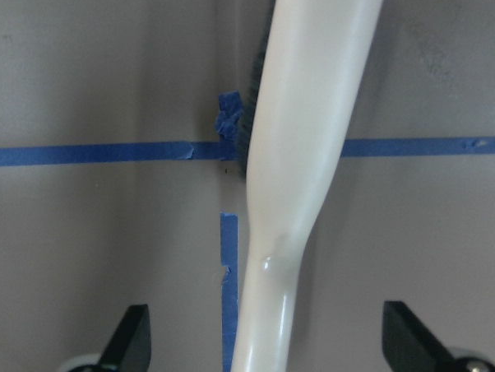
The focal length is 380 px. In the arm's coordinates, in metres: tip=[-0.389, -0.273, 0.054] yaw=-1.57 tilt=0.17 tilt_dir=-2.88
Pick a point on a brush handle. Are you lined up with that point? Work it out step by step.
Brush handle: at (326, 16)
Spot straight below the gripper: (257, 277)
Offset right in the image ≈ 0.024 m
Offset up in the image ≈ 0.117 m
Image right, in the arm's axes = (cos(yaw), sin(yaw)) = (cos(-1.57), sin(-1.57)) = (0.001, -1.000)
Image up, in the arm's axes = (-sin(yaw), cos(yaw)) = (1.000, 0.001)
Move = offset right * image right + offset up * image up = 0.024 * (0.001, -1.000) + 0.117 * (1.000, 0.001) = (0.117, -0.024) m
Goal = tip + move = (-0.389, -0.273) + (0.117, -0.024) = (-0.272, -0.297) m
Distance to move = sqrt(0.117^2 + (-0.024)^2) = 0.119 m
Lined up (within 0.02 m)? 0.119 >= 0.02, so no
